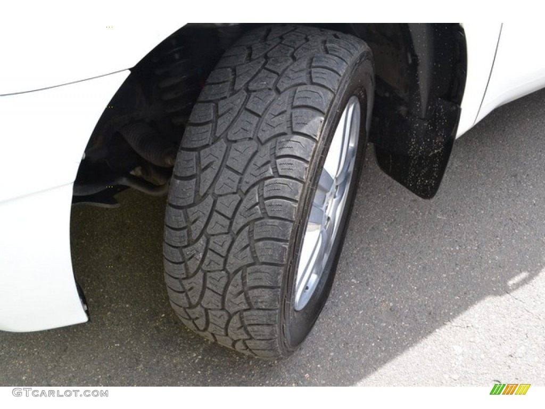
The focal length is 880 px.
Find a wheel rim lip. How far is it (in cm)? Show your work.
Position in the image: (328, 204)
Endpoints: (298, 310), (356, 97)
Size in the image = sqrt((356 - 298)^2 + (310 - 97)^2) = 221 px
Physical size ≈ 53.0 cm
Distance from the camera = focal length * physical size / size in the image = 880 * 53.0 / 221 = 211.0 cm
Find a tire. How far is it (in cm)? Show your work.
Position in the image: (264, 186)
Endpoints: (223, 344), (302, 28)
Size in the image = sqrt((302 - 223)^2 + (344 - 28)^2) = 326 px
Physical size ≈ 66.3 cm
Distance from the camera = focal length * physical size / size in the image = 880 * 66.3 / 326 = 179.0 cm
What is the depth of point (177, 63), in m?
1.910
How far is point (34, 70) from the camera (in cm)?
148.5
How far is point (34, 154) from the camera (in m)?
1.533
